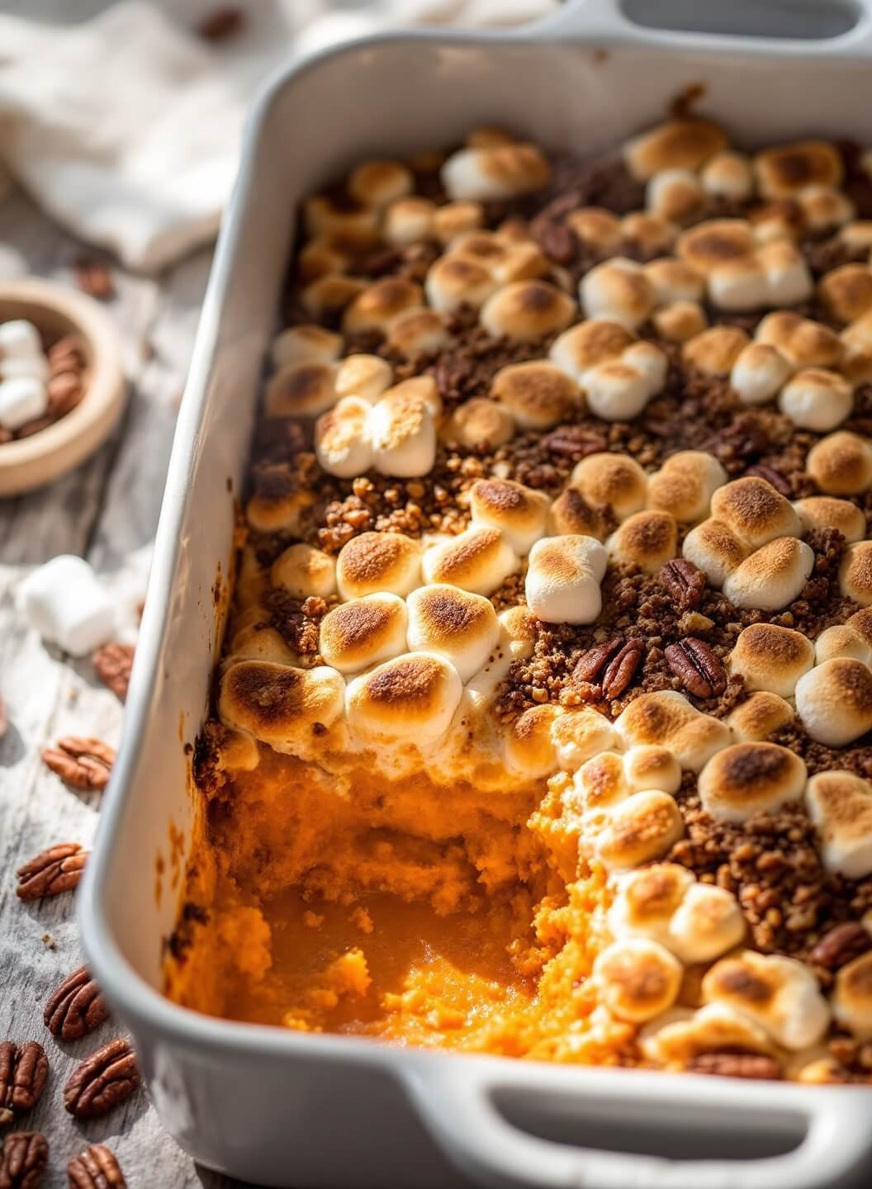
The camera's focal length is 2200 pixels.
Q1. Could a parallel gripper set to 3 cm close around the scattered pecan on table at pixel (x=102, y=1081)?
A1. Yes.

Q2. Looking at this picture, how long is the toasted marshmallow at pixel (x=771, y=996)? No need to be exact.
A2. About 3 cm.

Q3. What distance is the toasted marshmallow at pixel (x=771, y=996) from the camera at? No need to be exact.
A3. About 54 cm.

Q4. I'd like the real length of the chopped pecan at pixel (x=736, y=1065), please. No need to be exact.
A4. About 2 cm.

